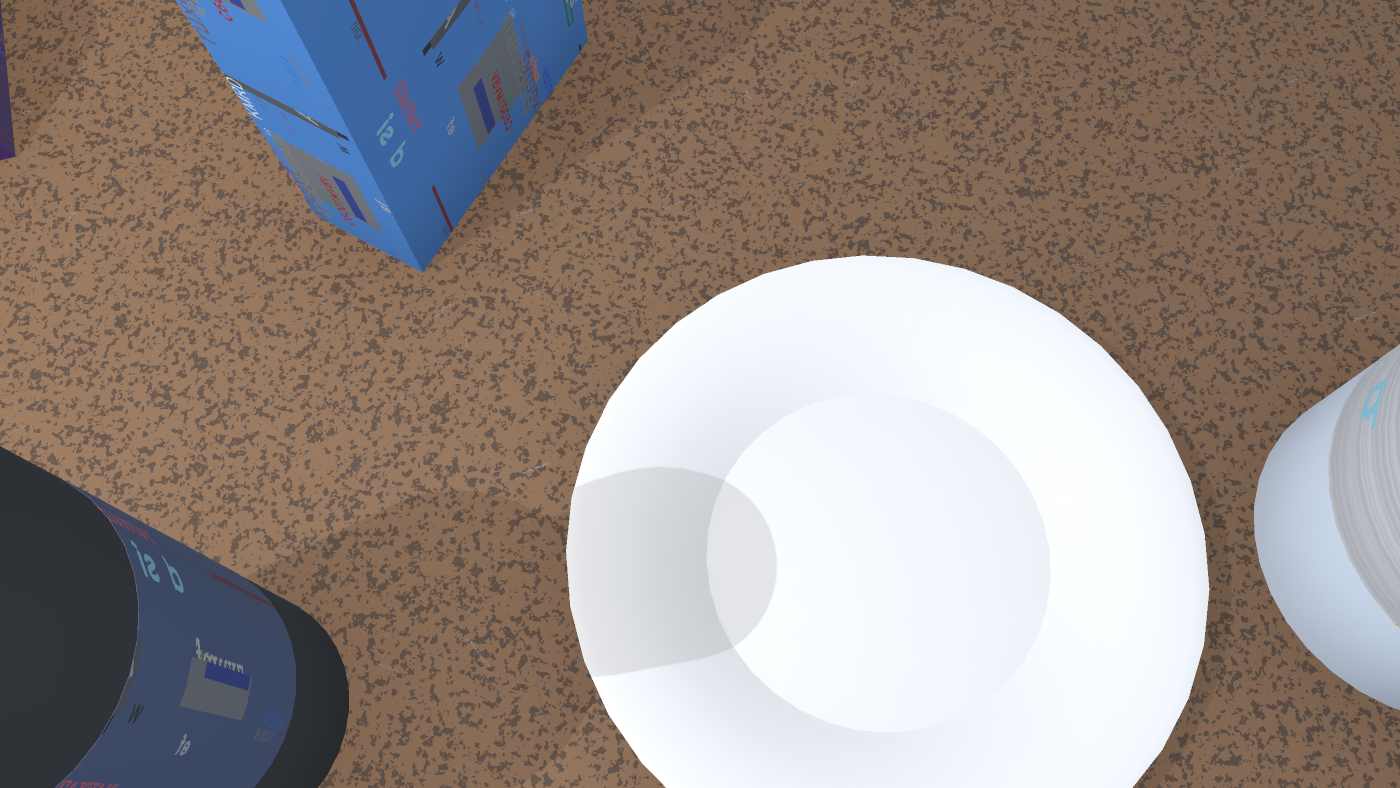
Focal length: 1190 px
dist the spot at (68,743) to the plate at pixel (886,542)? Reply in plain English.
Looks like 19.0 cm.
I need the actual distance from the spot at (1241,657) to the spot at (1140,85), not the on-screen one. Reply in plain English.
Around 16.7 cm.
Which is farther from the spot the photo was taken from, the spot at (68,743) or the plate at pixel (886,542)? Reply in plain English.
The plate at pixel (886,542), it's more distant.
